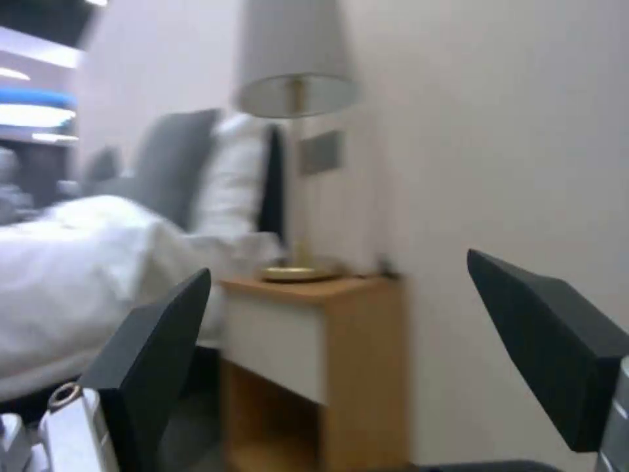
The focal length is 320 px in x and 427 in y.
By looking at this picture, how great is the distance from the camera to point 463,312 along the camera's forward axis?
686mm

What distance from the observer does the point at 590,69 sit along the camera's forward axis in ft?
1.785

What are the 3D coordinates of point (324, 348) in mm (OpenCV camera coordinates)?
(19, 164, 605)

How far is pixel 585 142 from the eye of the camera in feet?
1.805

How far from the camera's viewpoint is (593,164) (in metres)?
0.543

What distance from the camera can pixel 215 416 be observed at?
2.702 feet

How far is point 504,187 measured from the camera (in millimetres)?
641

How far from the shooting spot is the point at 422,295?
0.752m

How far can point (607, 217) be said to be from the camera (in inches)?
20.69

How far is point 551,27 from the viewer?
580mm
